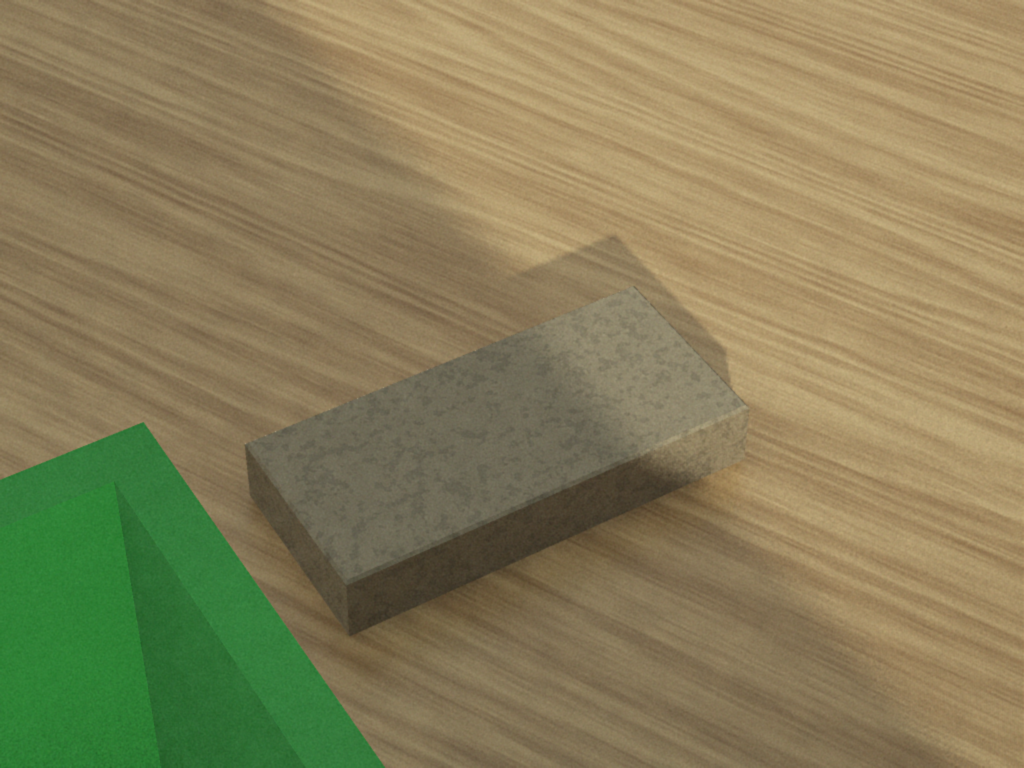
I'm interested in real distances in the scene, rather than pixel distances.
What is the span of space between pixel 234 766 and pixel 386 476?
0.210 meters

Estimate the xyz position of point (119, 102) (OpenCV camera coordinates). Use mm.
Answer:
(-118, -84, 698)

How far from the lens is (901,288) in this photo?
64.1 centimetres

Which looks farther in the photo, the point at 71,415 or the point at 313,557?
the point at 71,415

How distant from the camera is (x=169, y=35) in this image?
72.2 cm

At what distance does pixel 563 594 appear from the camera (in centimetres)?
56.2

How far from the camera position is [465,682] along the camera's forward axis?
0.542m

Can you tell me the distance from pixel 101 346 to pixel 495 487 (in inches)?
5.04

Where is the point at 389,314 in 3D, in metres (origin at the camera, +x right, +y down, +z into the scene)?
(-0.033, -0.019, 0.632)

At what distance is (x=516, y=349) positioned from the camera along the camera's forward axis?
0.593 meters

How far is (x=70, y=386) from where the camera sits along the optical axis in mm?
611

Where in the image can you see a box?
(493,456)

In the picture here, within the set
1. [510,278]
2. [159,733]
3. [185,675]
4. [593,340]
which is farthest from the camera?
[510,278]

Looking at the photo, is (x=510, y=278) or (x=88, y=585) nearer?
(x=88, y=585)

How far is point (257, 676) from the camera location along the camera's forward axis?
32.8 centimetres

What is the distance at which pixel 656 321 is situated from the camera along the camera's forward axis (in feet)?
1.973

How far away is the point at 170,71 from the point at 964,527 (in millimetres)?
284
